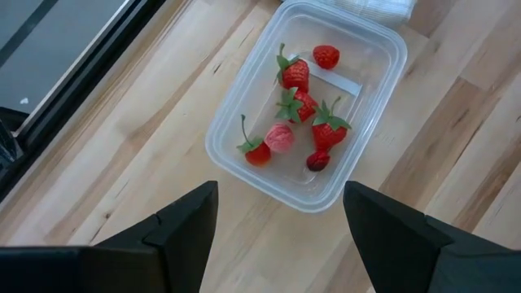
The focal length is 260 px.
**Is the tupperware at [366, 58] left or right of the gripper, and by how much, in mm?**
Right: 100 mm

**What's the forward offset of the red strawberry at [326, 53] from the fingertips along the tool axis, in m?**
0.184 m

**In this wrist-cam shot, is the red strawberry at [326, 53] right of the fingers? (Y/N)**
Y

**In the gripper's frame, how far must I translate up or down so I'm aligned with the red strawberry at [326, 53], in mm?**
Up: 55 mm

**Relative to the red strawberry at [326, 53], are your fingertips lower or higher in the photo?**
Lower

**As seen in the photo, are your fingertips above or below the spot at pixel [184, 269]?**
Above

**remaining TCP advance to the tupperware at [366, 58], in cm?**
19.8 cm

